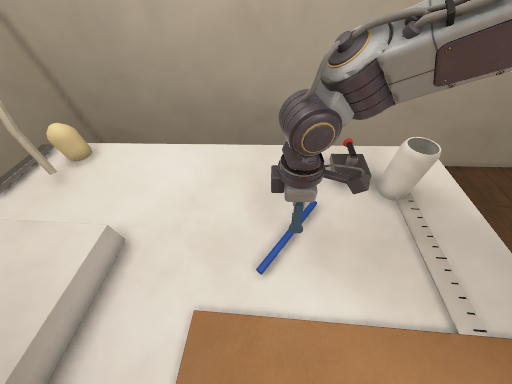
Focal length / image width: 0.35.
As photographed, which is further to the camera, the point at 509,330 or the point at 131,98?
the point at 131,98

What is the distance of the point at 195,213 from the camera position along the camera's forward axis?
1.632ft

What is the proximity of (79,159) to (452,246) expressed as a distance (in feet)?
3.480

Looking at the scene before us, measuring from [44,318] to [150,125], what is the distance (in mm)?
1505

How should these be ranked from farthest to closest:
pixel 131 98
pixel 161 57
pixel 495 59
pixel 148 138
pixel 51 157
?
pixel 148 138, pixel 131 98, pixel 161 57, pixel 51 157, pixel 495 59

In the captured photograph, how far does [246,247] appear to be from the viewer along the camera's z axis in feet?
1.417

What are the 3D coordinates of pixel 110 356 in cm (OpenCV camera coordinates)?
(-24.0, 27.2, 32.2)

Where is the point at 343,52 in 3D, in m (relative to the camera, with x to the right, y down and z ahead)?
(0.081, -0.129, 0.181)

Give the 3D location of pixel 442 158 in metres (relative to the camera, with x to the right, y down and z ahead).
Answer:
(1.472, -0.264, 1.536)

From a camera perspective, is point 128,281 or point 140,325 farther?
point 128,281

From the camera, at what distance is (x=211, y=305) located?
0.362m

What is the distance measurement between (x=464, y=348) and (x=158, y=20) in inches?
62.61

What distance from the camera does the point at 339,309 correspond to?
0.348m

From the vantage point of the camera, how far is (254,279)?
388mm

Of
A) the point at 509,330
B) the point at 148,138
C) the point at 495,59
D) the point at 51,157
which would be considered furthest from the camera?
the point at 148,138

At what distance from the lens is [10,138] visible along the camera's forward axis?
111.7 cm

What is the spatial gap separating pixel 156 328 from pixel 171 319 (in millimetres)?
27

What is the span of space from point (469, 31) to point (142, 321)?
1.768 ft

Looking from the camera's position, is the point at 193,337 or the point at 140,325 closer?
the point at 193,337

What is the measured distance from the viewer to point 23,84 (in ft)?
3.826

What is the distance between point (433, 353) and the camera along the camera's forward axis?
29.9 centimetres

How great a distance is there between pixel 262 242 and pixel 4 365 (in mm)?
416

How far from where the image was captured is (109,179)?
0.594 m
